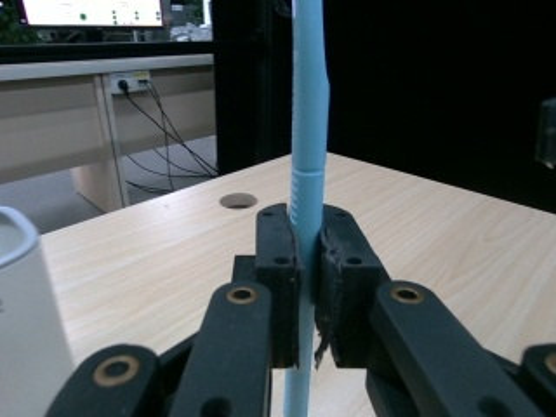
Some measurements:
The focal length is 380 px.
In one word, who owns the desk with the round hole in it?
Unknown
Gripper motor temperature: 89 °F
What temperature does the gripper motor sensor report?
89 °F
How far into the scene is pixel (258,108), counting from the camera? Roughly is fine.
148cm.
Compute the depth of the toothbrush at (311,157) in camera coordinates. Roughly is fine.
7cm.
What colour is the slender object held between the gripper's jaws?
The slender object is light blue.
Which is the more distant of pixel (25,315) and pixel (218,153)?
Pixel (218,153).
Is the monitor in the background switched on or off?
The monitor is switched on.
